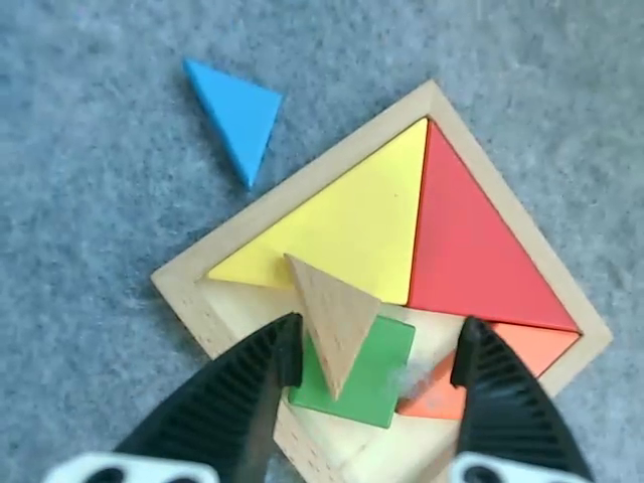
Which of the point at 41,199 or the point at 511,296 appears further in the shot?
the point at 511,296

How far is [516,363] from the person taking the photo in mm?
105

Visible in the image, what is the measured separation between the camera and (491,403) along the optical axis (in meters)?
0.091

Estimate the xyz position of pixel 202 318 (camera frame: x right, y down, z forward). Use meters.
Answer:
(-0.041, 0.024, 0.143)

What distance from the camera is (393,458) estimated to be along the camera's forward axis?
0.159m

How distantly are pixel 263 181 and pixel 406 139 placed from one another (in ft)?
0.174

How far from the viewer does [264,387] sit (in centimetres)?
9.7

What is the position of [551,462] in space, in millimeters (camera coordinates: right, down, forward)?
(37, 38, 78)

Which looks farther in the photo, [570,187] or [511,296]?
[570,187]

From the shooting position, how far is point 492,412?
0.089 meters

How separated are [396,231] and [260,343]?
0.226 feet

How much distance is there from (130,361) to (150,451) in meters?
0.074

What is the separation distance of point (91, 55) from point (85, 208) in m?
0.050

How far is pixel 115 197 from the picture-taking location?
0.147 m

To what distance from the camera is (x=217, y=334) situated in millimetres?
143

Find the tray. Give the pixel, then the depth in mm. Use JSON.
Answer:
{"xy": [302, 190], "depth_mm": 153}

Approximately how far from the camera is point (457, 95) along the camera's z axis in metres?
0.179

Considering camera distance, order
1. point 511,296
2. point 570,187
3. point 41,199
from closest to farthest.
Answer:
point 41,199, point 511,296, point 570,187
